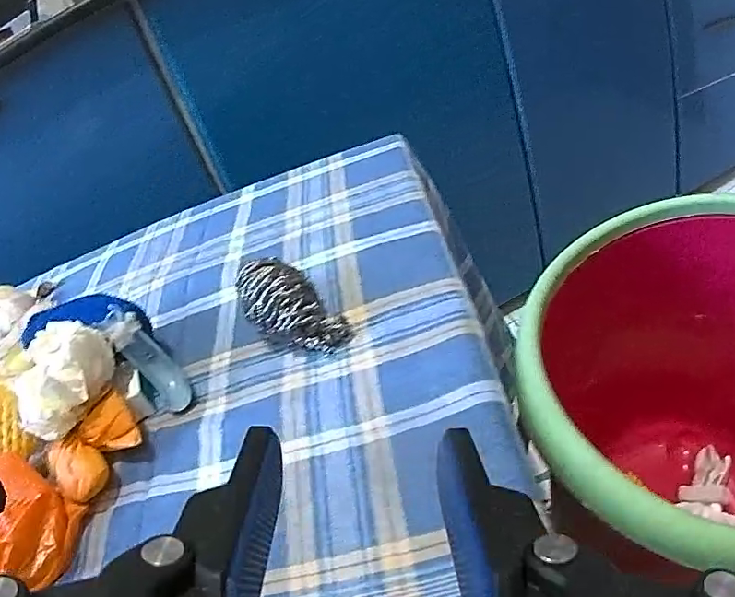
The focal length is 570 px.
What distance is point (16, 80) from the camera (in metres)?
0.571

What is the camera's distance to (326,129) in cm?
75.6

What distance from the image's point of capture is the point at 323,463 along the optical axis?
251 millimetres

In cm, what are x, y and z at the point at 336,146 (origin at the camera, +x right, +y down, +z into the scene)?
(-4.4, -21.3, 77.5)

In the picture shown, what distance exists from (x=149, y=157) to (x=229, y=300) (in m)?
0.404

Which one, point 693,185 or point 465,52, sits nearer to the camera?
point 465,52

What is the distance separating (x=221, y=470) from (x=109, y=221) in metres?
0.555

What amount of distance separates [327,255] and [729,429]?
0.363 meters

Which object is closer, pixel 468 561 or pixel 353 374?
pixel 468 561

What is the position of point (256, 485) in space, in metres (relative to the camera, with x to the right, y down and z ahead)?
(-0.021, 0.035, 0.100)

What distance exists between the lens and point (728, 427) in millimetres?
402

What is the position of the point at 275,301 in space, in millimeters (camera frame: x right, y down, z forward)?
(-51, 2, 308)

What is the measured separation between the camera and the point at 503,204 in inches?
36.59

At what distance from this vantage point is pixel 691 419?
43.0 cm

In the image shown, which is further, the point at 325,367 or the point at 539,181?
the point at 539,181

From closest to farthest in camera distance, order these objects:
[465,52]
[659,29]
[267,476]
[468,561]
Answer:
[468,561]
[267,476]
[465,52]
[659,29]

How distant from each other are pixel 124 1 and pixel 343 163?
37.1cm

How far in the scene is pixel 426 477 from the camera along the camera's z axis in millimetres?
228

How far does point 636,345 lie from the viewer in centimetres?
38.8

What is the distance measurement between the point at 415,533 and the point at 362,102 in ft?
2.153

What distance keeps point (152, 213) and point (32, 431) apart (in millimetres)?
509

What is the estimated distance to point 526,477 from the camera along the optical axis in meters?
0.213

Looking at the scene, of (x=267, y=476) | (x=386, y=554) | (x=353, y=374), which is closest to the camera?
(x=267, y=476)
